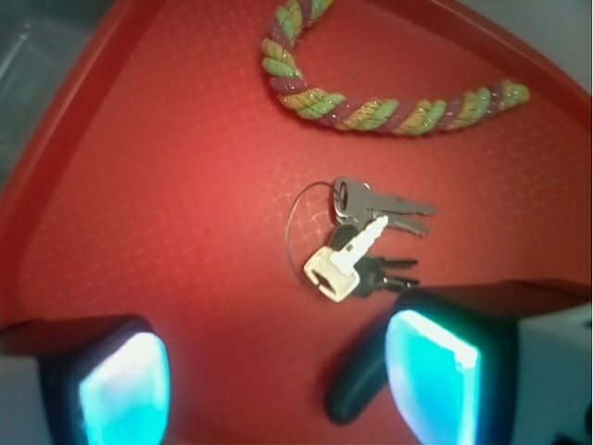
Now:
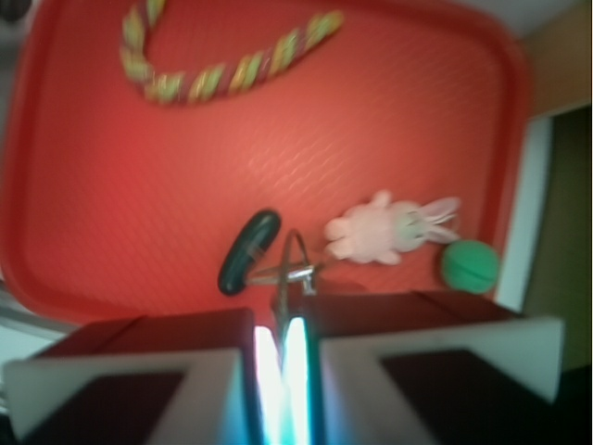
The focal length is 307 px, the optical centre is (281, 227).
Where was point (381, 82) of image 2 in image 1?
[554, 176]
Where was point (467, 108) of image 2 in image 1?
out of view
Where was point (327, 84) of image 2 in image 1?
[502, 162]
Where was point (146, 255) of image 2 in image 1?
[215, 328]
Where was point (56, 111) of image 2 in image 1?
[144, 90]
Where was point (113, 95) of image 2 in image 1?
[233, 94]
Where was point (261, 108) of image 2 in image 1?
[423, 168]
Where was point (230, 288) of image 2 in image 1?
[344, 414]
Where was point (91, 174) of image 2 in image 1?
[168, 189]
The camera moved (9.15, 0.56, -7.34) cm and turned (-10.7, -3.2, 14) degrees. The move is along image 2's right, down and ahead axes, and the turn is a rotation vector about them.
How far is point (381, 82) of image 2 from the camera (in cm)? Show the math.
Same point in image 1: (554, 176)
Lens distortion: too large to triangulate
Depth ≈ 23.2 cm
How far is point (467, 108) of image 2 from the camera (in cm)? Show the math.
Same point in image 1: out of view, so can't triangulate
Depth ≈ 23.6 cm
